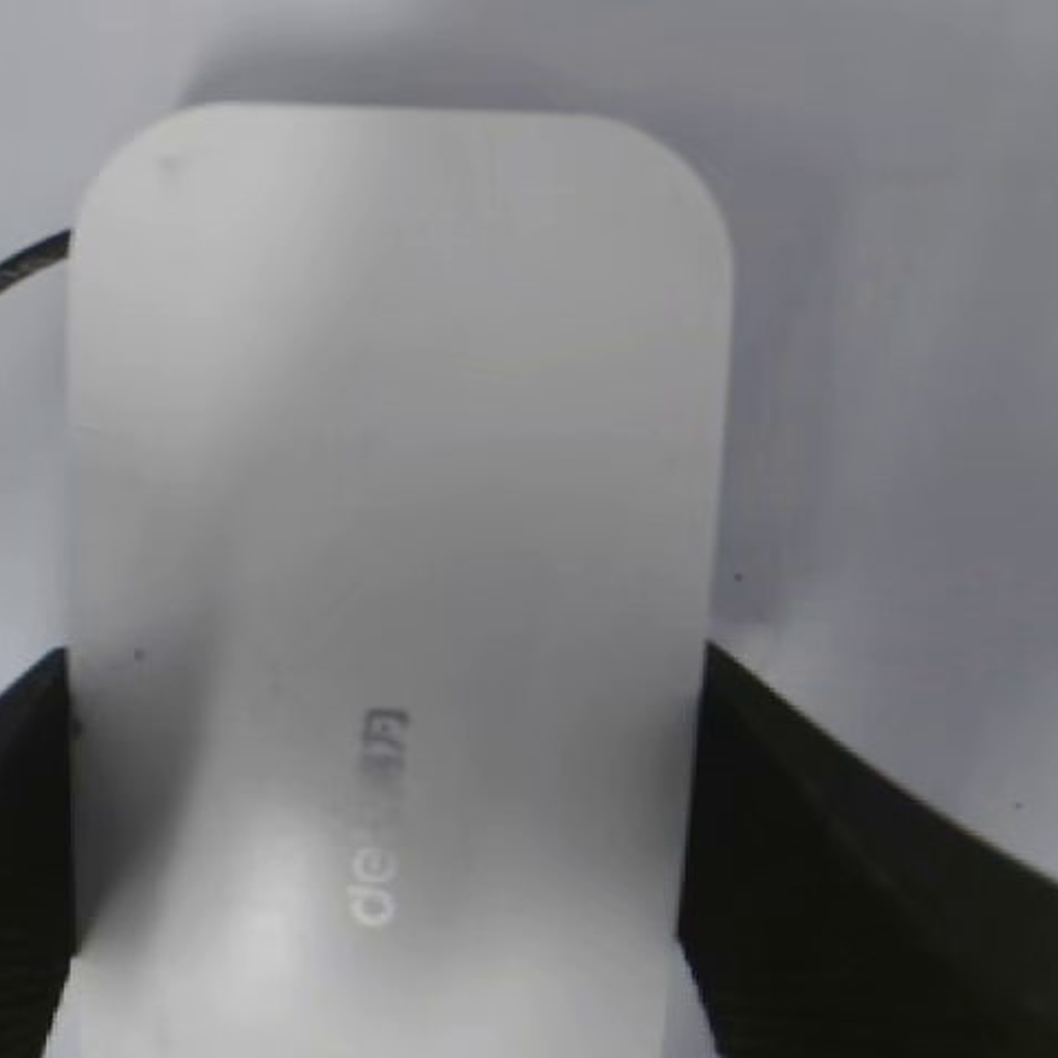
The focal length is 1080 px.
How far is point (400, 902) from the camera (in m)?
0.106
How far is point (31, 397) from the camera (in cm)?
14.2
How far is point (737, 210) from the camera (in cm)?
13.3
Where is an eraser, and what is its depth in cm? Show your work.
Location: (393, 488)
Edges: (70, 580), (709, 582)
Span in the image = sqrt((709 - 70)**2 + (582 - 580)**2) = 639 px
Actual span ~ 6.1 cm
Depth = focal length * actual span / span in the image = 1080 * 6.1 / 639 = 10.3 cm
